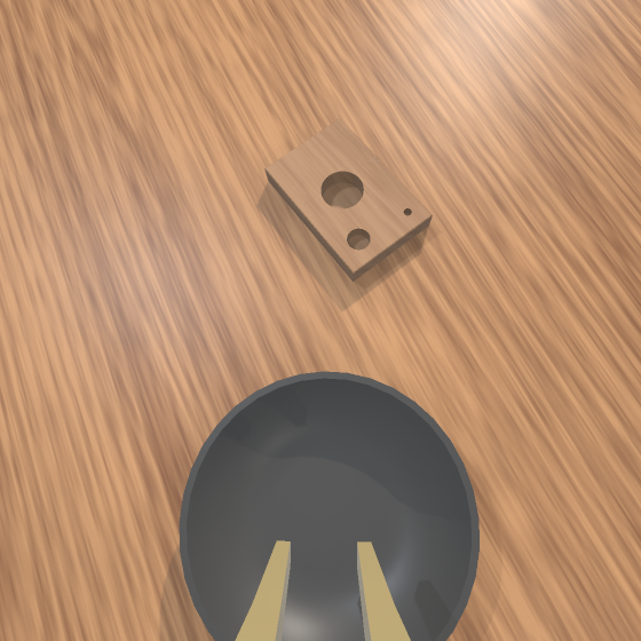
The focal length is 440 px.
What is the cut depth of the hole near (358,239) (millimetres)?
7 millimeters
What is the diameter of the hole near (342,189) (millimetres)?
22 millimeters
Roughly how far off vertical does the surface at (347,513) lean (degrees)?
90 degrees
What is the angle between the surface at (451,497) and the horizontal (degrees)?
52 degrees
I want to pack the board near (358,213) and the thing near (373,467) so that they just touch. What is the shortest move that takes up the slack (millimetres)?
53 millimeters
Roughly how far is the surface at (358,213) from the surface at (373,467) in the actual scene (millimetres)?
123 millimeters
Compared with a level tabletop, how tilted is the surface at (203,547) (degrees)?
54 degrees
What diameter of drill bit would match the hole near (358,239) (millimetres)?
12 millimeters
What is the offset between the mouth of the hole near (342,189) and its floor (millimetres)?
10 millimeters
